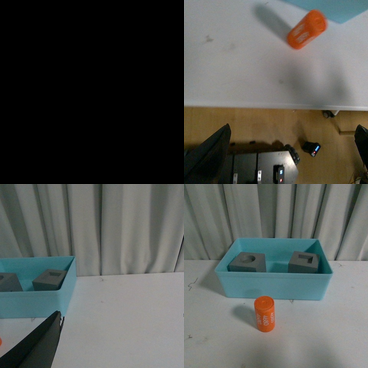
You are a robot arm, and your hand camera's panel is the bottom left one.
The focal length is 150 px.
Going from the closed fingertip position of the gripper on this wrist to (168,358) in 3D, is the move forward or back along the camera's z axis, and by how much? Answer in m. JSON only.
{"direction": "forward", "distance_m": 0.229}

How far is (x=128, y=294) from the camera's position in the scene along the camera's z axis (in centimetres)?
53.7

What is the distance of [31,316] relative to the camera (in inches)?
18.46

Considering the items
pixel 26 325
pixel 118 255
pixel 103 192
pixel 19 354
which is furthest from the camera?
pixel 118 255

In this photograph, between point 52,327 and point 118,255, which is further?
point 118,255

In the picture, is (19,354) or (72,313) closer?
(19,354)

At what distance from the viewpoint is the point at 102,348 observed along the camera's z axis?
1.205 feet

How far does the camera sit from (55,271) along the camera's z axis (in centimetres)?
54.1

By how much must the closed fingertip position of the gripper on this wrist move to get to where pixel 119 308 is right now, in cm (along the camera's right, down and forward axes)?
(7.0, 8.0, 38.2)

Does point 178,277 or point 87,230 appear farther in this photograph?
point 178,277

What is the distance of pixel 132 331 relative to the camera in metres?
0.40

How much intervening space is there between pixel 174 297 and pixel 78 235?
407mm

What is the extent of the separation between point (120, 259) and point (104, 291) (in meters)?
0.15

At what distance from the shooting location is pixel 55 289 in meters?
0.48

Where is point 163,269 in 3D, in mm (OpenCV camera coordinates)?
(314, -28, 647)

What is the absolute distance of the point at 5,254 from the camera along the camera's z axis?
63.5 cm

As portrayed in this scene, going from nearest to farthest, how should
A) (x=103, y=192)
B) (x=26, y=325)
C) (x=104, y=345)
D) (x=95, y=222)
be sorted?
(x=104, y=345), (x=26, y=325), (x=103, y=192), (x=95, y=222)

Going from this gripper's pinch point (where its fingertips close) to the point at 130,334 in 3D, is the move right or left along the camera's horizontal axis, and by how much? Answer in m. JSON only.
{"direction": "right", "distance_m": 0.084}

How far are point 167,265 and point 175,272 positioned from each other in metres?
0.06

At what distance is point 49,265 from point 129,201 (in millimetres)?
382

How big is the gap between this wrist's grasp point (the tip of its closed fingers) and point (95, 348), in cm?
31.0

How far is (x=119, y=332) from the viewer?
1.316ft

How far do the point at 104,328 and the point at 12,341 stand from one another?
9.43 inches

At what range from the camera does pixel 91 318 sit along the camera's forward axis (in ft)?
1.49

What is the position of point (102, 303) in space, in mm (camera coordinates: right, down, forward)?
(37, 92, 509)

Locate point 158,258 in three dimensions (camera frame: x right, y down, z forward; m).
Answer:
(0.275, -0.072, 0.608)

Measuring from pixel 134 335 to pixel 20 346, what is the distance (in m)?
0.37
